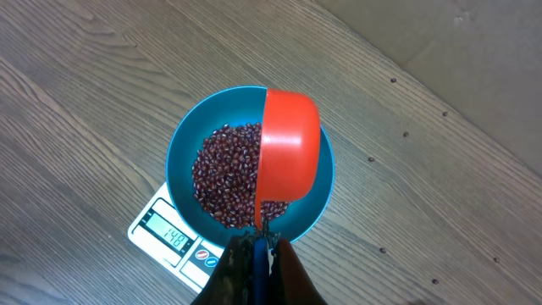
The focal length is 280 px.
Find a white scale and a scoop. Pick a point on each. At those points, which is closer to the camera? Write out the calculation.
White scale: pixel (161, 233), depth ~ 32.9 cm
Scoop: pixel (290, 125), depth ~ 13.1 cm
Comparison: 13.1 < 32.9
Answer: scoop
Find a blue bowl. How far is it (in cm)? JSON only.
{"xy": [232, 107], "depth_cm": 31.3}
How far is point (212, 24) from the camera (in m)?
0.413
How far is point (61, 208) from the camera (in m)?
0.334
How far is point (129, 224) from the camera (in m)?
0.340
